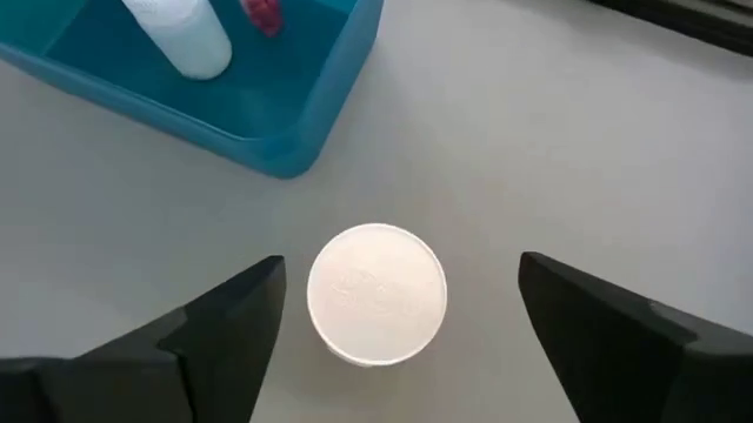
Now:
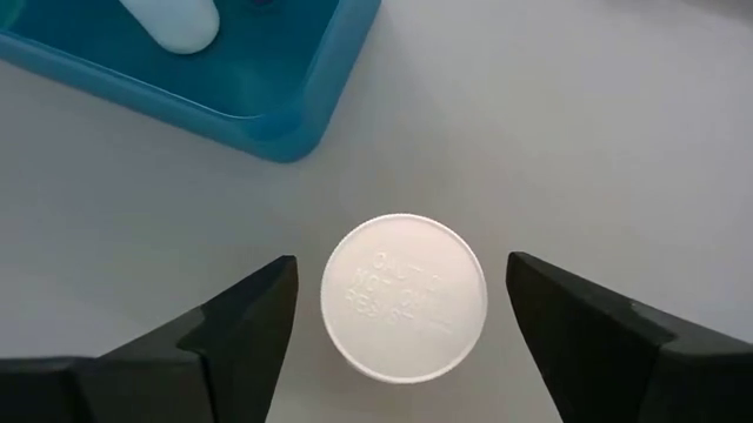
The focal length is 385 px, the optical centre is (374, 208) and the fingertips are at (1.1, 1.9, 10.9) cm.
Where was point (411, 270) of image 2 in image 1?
[384, 271]
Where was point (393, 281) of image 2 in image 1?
[369, 280]
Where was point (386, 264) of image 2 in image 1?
[363, 266]
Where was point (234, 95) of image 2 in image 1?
[242, 119]
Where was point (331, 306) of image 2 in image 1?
[316, 300]
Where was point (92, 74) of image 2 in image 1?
[114, 95]
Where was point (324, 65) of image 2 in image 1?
[321, 96]
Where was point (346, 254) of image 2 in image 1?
[329, 257]
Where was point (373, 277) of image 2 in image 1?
[352, 277]
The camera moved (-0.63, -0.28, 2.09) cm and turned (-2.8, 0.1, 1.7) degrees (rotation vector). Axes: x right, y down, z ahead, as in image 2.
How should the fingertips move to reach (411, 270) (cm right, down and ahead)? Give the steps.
Match in image 1: (384, 271)
Lens distortion: small
Corrected for the turn = (384, 271) rotated by (2.8, -0.1, -1.7) degrees = (385, 252)
Shift in x = 385 − 411 = -26 px
Pixels from centre = 385 − 374 = 11 px
Depth = (focal length × move right − pixels from centre × move ahead) ÷ shift = (385 × (-0.63) − 11 × 2.09) ÷ (-26) = (-242.55 − 22.99) ÷ (-26) = -265.54 ÷ (-26) = 10.2 cm
Right of the camera = (x − centre x) × depth ÷ focal length = (411 − 374) × 10.2 ÷ 385 = 1.0 cm
Down from the camera = (y − centre y) × depth ÷ focal length = (270 − 208) × 10.2 ÷ 385 = 1.6 cm
From the fingertips = (right, down, depth) − fingertips = (1.0, 1.6, 10.2) − (1.1, 1.9, 10.9) = (-0.1, -0.3, -0.7) cm
Is that point where the fingertips would close? yes
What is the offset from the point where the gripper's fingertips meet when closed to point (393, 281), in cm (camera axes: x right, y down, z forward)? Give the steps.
Match in image 1: (369, 280)
Lens distortion: small
Corrected for the turn = (369, 280) rotated by (2.8, -0.1, -1.7) degrees = (370, 261)
Shift in x = 370 − 393 = -23 px
Pixels from centre = 370 − 374 = -4 px
Depth = (focal length × move right − pixels from centre × move ahead) ÷ shift = (385 × (-0.63) − (-4) × 2.09) ÷ (-23) = (-242.55 − (-8.36)) ÷ (-23) = -234.19 ÷ (-23) = 10.2 cm
Right of the camera = (x − centre x) × depth ÷ focal length = (393 − 374) × 10.2 ÷ 385 = 0.5 cm
Down from the camera = (y − centre y) × depth ÷ focal length = (281 − 208) × 10.2 ÷ 385 = 1.9 cm
From the fingertips = (right, down, depth) − fingertips = (0.5, 1.9, 10.2) − (1.1, 1.9, 10.9) = (-0.6, 0.0, -0.7) cm
Is that point where the fingertips would close? yes
